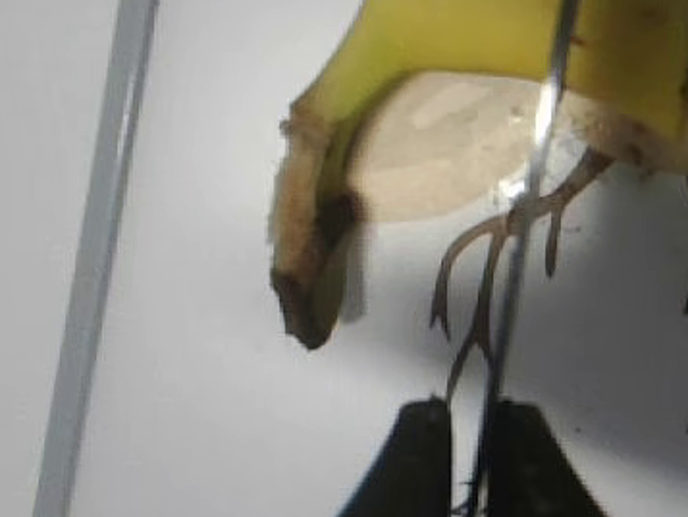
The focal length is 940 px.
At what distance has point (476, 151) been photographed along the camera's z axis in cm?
18.0

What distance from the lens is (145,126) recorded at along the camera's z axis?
0.658ft

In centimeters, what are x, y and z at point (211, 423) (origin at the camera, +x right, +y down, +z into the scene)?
(-2.8, 3.5, 20.7)

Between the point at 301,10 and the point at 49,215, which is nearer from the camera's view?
the point at 301,10

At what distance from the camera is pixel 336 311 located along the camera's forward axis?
18.8 cm

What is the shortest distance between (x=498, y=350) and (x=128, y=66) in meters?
0.095

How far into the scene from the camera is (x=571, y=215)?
0.580ft

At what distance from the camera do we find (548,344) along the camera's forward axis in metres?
0.182

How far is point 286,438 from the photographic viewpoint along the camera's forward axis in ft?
0.664

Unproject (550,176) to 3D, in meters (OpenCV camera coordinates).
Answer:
(0.039, -0.016, 0.177)

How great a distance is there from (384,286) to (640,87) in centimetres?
6.9

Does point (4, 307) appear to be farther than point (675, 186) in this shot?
Yes

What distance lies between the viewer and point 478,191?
0.595ft

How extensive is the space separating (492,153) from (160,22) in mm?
73

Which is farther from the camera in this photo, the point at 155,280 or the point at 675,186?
the point at 155,280

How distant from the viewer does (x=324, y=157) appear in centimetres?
17.3

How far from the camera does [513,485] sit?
0.311 ft

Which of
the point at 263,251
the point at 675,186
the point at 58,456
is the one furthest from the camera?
the point at 58,456

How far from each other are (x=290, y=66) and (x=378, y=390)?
6.8 cm

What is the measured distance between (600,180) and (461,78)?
0.033 m

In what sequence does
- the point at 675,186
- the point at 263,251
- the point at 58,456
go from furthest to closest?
1. the point at 58,456
2. the point at 263,251
3. the point at 675,186

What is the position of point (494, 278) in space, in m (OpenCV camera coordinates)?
(0.029, 0.004, 0.183)

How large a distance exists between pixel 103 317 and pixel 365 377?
0.193 ft
